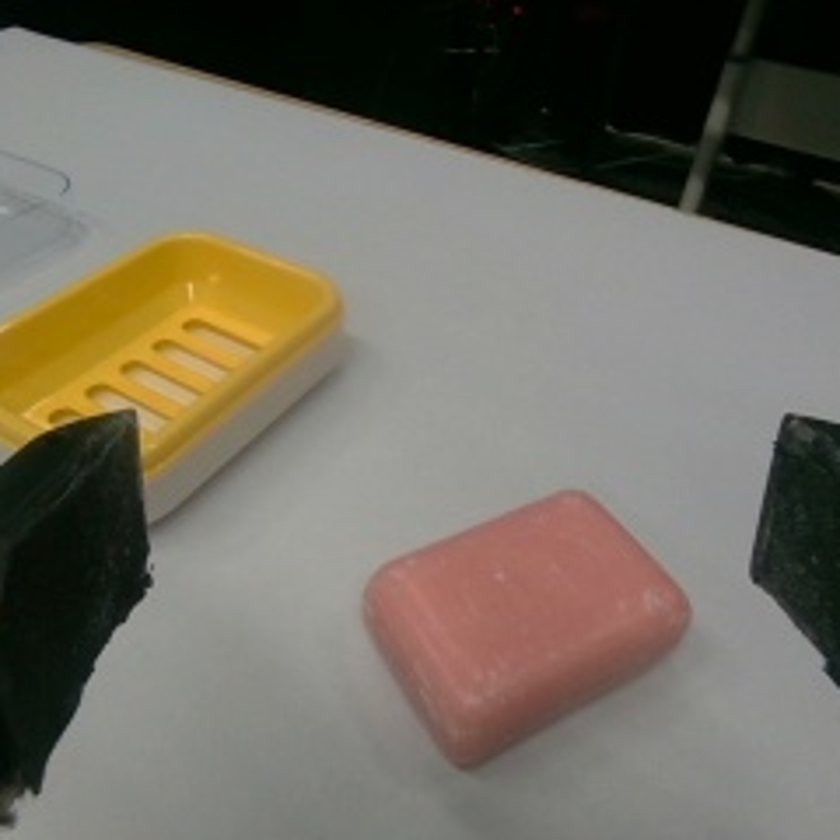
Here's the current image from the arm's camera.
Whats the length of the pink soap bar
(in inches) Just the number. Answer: 3.0
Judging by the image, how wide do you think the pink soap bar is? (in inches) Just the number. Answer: 2.1
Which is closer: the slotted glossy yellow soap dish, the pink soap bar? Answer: pink soap bar
